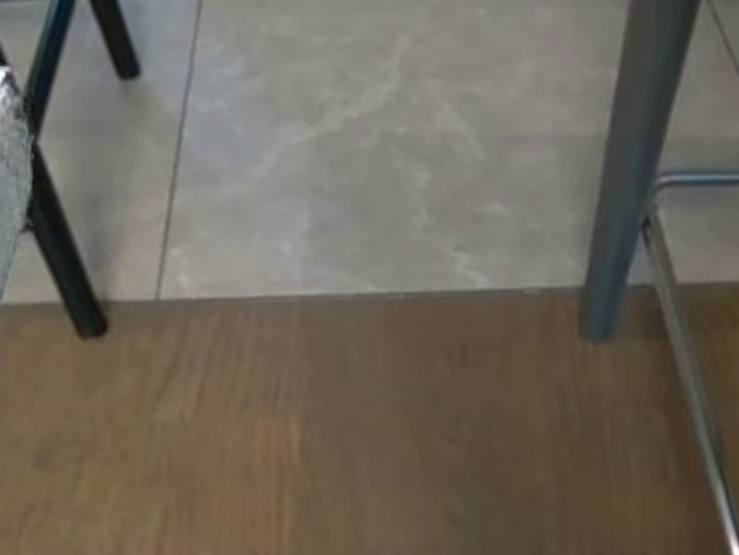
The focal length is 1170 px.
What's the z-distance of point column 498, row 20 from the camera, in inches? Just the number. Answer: 51.4
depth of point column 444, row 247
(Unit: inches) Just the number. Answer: 42.1
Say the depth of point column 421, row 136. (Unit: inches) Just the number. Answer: 46.2
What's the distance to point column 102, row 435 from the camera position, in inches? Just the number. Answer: 37.0
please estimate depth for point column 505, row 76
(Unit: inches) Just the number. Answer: 48.6
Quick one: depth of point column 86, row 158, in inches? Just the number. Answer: 45.6
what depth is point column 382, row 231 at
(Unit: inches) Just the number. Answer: 42.7
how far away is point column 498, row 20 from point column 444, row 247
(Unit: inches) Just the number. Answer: 14.3
